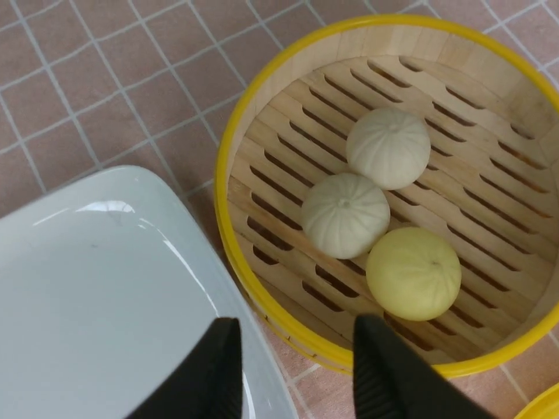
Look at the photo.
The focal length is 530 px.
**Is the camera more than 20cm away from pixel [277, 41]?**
Yes.

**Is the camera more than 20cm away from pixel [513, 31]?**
Yes.

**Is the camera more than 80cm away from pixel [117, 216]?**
No.

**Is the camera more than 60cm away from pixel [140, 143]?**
No.

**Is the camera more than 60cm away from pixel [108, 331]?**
No.

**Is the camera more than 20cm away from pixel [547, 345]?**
Yes.

